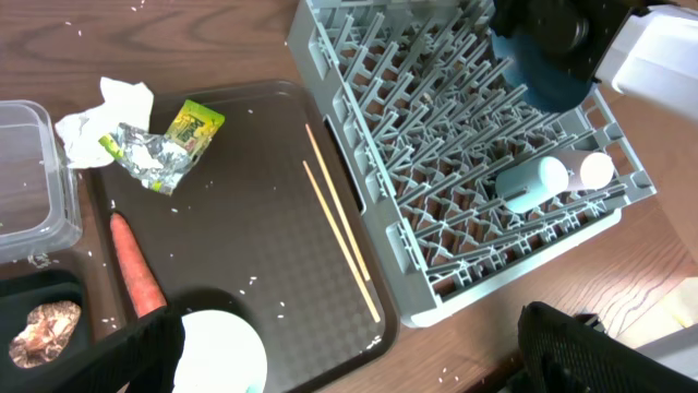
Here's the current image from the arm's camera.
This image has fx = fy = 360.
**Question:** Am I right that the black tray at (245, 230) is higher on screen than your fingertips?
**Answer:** yes

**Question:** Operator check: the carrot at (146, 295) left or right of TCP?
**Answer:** left

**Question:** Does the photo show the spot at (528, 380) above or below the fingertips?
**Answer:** below

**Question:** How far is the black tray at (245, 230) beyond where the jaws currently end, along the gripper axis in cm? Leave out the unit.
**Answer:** 31

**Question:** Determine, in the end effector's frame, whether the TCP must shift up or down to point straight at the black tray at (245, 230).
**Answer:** down

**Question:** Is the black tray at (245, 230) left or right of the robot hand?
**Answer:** left

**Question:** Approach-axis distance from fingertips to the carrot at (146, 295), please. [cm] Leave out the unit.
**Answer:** 21

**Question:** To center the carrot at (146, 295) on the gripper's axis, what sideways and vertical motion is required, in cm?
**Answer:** left 21; down 18

